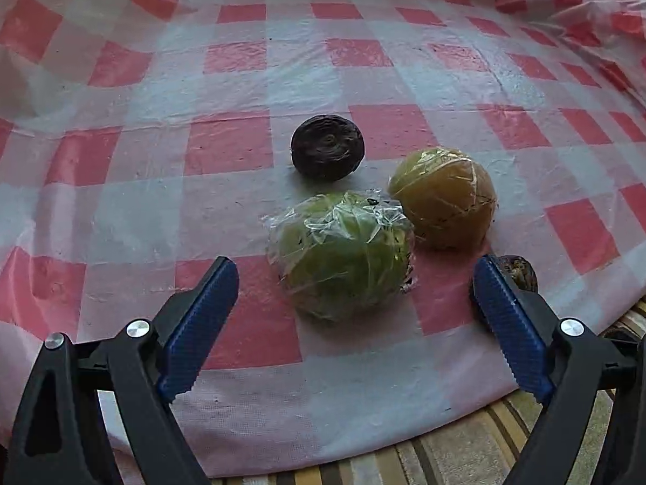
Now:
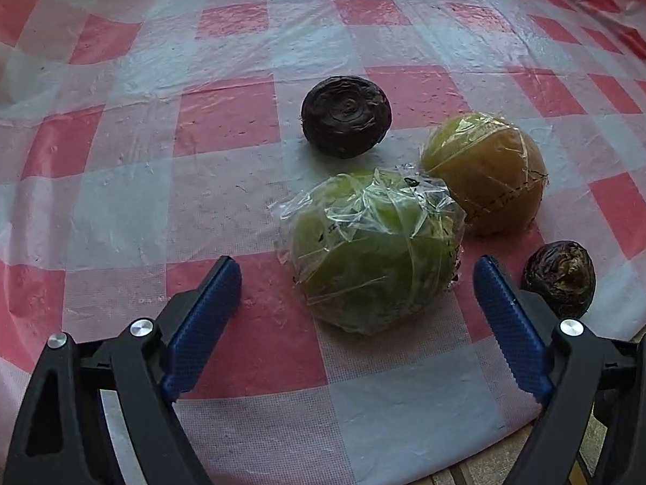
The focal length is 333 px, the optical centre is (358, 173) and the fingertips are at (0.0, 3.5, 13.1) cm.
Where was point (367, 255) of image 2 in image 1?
[334, 256]
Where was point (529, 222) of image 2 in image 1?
[481, 239]
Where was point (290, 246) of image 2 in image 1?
[277, 250]
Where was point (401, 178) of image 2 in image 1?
[365, 199]
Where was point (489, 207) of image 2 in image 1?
[441, 225]
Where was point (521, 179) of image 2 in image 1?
[469, 203]
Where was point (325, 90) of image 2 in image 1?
[310, 127]
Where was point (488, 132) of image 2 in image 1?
[442, 164]
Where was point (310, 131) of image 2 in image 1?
[298, 160]
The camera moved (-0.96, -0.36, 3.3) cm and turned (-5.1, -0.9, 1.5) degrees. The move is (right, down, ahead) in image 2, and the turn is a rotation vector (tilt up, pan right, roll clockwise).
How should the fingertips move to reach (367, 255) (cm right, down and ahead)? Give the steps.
Match in image 1: (334, 256)
Lens distortion: small
With the camera's turn undone = (334, 256) rotated by (5.1, 0.9, -1.5) degrees = (341, 226)
Disparity in y = 226 − 255 = -29 px
Pixels from centre = 226 − 173 = 53 px
Depth = (focal length × move down − pixels from centre × move ahead) / disparity = (333 × (-0.36) − 53 × 3.3) / (-29) = (-119.88 − 174.9) / (-29) = -294.78 / (-29) = 10.2 cm
Right of the camera = (x − centre x) × depth / focal length = (367 − 358) × 10.2 / 333 = 0.3 cm
Down from the camera = (y − centre y) × depth / focal length = (255 − 173) × 10.2 / 333 = 2.5 cm
Offset = (right, down, depth) − fingertips = (0.3, 2.5, 10.2) − (0.0, 3.5, 13.1) = (0.3, -1.0, -2.9) cm
If I closed now, would that point be between the fingertips? maybe
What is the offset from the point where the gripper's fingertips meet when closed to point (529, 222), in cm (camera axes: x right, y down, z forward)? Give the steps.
Match in image 1: (481, 239)
Lens distortion: too large to triangulate
Depth ≈ 14.0 cm
Right of the camera ≈ 8.0 cm
Down from the camera ≈ 2.3 cm
Offset = (right, down, depth) − fingertips = (8.0, 2.3, 14.0) − (0.0, 3.5, 13.1) = (8.0, -1.2, 0.9) cm
If I closed now, would that point be between the fingertips? no
